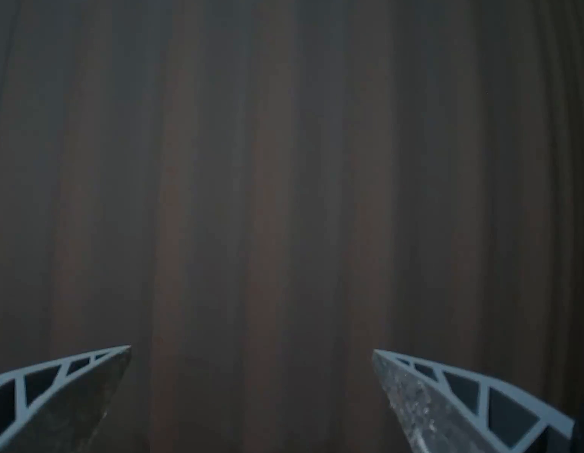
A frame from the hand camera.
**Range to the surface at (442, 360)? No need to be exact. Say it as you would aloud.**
Eighty centimetres

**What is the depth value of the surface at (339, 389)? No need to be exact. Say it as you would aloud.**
Eighty centimetres

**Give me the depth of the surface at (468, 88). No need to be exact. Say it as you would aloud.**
Eighty-six centimetres

